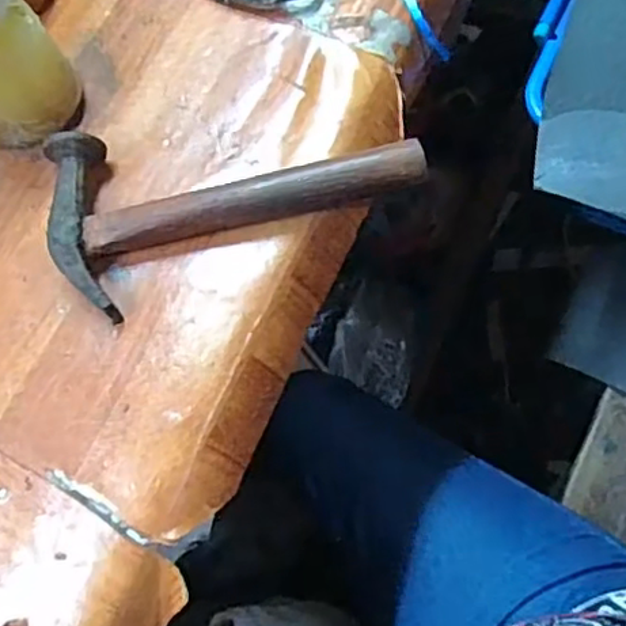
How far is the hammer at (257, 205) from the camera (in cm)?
44.7
